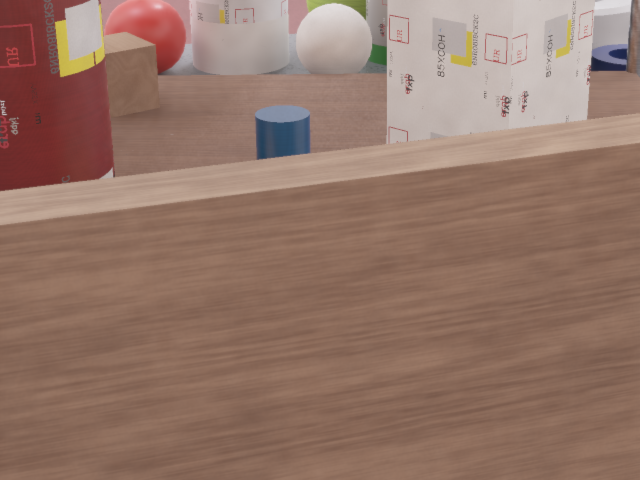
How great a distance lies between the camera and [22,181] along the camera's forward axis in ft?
2.100

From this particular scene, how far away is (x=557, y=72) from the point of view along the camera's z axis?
0.624 metres

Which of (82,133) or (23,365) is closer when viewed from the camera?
(23,365)

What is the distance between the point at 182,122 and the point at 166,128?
0.015 meters

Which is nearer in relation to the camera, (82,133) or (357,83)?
(82,133)

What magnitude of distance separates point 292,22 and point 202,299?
3.495 metres

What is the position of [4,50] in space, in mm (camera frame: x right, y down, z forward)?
(-148, -89, 614)

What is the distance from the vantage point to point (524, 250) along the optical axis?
316 mm

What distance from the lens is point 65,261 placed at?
0.280 meters

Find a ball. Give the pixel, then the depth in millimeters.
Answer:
(333, 40), 940 millimeters

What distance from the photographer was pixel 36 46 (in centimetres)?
61.7

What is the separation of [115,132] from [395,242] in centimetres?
54.1

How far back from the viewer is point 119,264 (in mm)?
285

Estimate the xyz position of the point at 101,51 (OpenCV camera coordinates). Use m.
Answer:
(-0.109, -0.094, 0.654)

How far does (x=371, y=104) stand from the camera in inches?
34.06

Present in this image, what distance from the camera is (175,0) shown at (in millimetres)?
4006

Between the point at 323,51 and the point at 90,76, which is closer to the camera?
the point at 90,76

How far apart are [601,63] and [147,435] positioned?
711 millimetres
